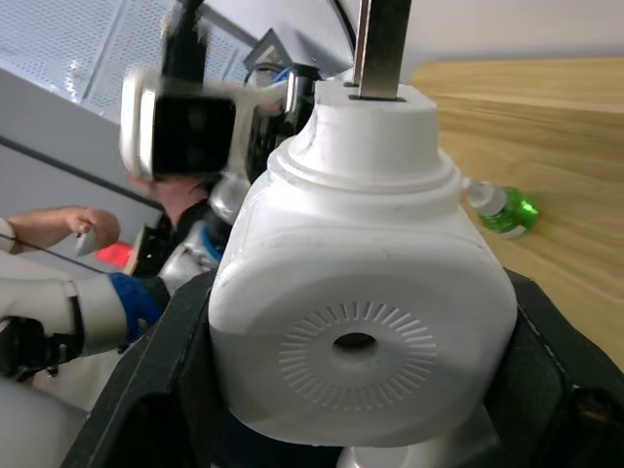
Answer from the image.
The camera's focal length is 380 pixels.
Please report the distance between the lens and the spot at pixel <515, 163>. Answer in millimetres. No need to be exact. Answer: The camera is 388mm from the spot at pixel <515, 163>.
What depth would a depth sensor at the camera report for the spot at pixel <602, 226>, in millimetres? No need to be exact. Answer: About 294mm.
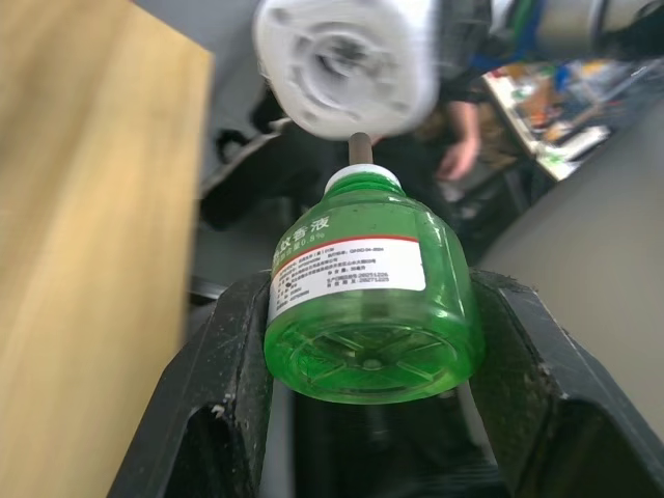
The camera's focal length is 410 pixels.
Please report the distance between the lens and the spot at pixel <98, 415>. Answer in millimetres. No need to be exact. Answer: The camera is 245mm from the spot at pixel <98, 415>.
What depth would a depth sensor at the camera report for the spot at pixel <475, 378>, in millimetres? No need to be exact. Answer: About 82mm.
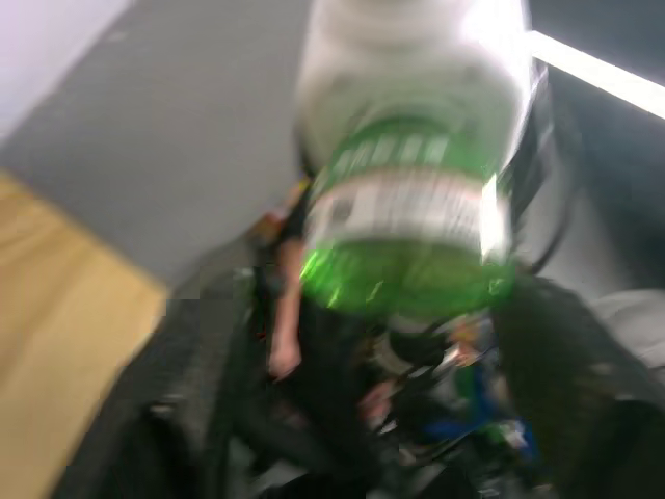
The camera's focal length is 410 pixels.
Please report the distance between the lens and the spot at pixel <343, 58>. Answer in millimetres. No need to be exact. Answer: The camera is 86mm from the spot at pixel <343, 58>.
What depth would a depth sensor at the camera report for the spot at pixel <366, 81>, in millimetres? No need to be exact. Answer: About 87mm.
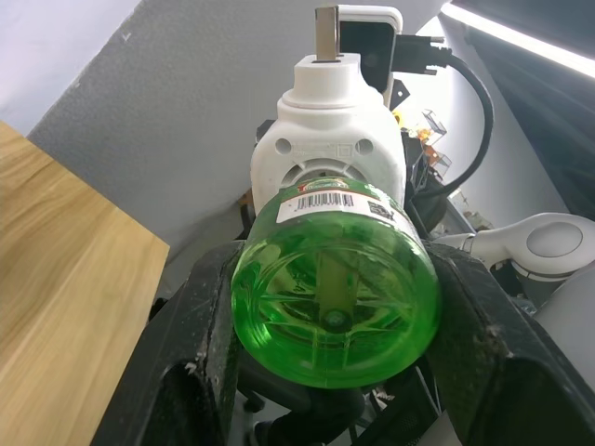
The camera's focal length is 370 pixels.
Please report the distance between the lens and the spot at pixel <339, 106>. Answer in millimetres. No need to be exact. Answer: The camera is 114mm from the spot at pixel <339, 106>.
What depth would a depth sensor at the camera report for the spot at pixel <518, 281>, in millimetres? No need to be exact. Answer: About 300mm.
